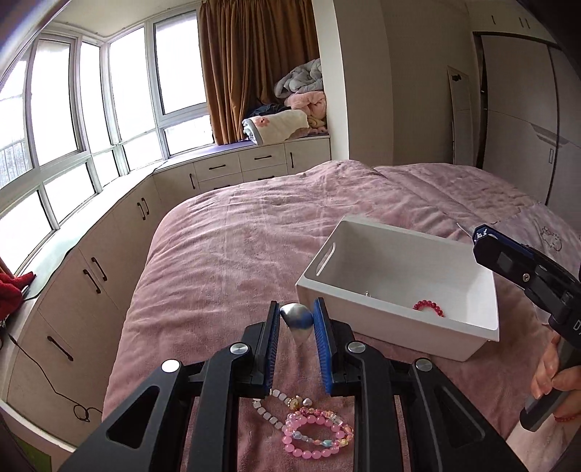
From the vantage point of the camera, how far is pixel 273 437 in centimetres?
21.0

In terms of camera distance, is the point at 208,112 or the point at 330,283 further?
the point at 208,112

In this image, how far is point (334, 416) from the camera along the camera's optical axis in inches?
8.77

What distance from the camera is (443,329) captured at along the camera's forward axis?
0.677ft

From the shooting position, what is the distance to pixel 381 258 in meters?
0.41

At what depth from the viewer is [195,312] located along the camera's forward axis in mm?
368

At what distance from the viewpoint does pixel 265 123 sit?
143.7cm

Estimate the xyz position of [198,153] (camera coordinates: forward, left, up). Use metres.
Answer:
(1.636, 0.796, 0.818)

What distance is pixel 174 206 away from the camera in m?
1.60

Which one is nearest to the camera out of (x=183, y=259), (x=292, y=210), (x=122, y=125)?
(x=183, y=259)

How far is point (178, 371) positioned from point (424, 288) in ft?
1.38

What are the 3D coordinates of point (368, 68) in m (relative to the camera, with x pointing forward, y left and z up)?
(1.038, -0.499, 1.205)

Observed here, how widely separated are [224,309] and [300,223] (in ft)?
1.00

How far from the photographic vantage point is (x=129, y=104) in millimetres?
1450

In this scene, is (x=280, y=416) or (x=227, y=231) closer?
(x=280, y=416)

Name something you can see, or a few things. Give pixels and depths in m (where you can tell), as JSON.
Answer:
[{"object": "white storage box", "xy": [385, 323], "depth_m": 0.272}, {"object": "pink bed", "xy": [254, 236], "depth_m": 0.548}, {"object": "red bead bracelet", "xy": [429, 308]}, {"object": "white bead bracelet", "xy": [269, 410]}]

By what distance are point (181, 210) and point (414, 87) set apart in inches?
73.61

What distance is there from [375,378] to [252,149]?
1.72m
